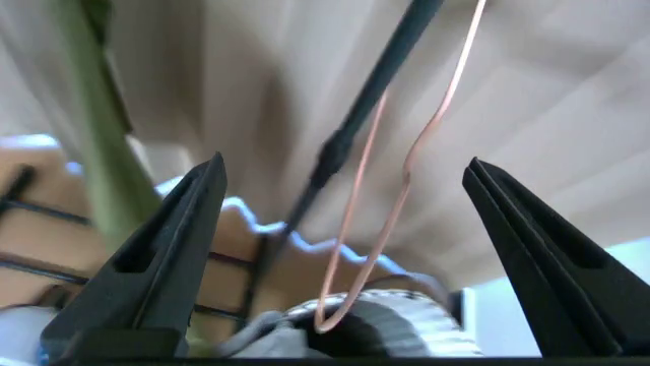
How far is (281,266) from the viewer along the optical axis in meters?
1.109

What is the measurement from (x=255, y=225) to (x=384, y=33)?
32.49 inches

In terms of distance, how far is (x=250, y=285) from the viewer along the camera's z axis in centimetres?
103.9

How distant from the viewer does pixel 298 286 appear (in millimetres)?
1098

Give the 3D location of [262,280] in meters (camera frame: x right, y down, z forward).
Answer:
(-0.190, 0.311, 1.067)

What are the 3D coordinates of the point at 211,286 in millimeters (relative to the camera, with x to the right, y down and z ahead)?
(-336, 315, 1013)

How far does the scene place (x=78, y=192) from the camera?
96.1cm

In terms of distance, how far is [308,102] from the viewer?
624mm

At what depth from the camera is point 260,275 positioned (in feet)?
3.500

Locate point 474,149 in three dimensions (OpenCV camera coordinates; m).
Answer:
(0.308, -0.067, 0.668)

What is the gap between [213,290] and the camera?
39.62 inches

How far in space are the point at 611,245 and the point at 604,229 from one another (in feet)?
0.229

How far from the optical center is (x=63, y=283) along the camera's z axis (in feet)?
2.850

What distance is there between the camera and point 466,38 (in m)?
0.469
